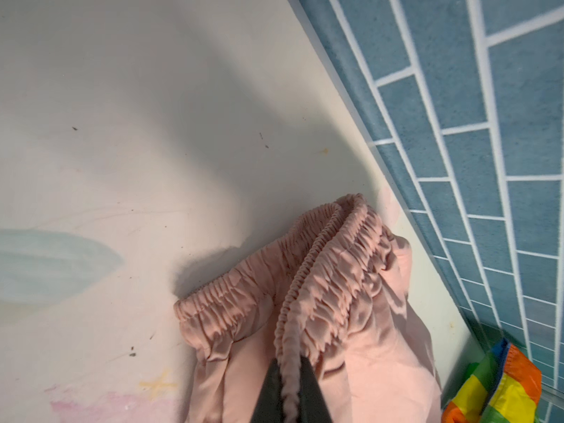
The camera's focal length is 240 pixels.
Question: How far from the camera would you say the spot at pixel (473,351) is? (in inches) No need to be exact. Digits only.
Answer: 23

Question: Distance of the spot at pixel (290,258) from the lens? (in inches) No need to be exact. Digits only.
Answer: 6

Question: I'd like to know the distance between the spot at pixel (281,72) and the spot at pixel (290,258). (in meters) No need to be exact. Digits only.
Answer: 0.13

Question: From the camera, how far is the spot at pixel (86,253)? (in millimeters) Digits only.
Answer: 129

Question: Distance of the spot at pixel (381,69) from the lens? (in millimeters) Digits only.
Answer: 212

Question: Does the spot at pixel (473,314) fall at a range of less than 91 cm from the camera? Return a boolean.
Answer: True

